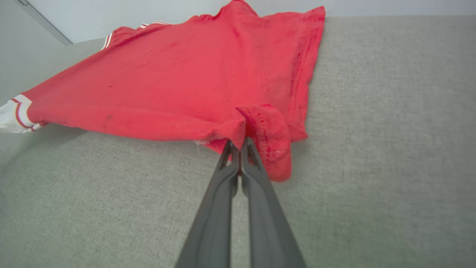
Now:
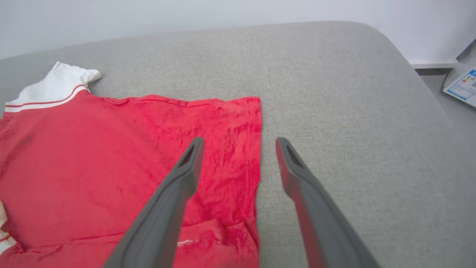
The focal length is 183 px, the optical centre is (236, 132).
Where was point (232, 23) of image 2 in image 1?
[328, 10]
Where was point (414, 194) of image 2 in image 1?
out of view
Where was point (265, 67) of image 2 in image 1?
[417, 97]
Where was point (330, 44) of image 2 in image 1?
out of view
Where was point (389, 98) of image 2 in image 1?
out of view
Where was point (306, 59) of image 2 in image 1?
out of view
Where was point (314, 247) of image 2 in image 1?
on the gripper
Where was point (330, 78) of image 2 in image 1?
out of view
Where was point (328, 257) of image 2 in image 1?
on the gripper
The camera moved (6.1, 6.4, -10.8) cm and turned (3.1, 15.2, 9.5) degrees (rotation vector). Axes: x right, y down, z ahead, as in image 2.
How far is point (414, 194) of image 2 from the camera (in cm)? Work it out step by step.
In image 1: out of view, so can't triangulate
Depth by eye ≈ 19.5 cm
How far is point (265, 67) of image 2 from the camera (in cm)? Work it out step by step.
In image 1: (417, 97)
Lens distortion: too large to triangulate
Depth by eye ≈ 30.4 cm
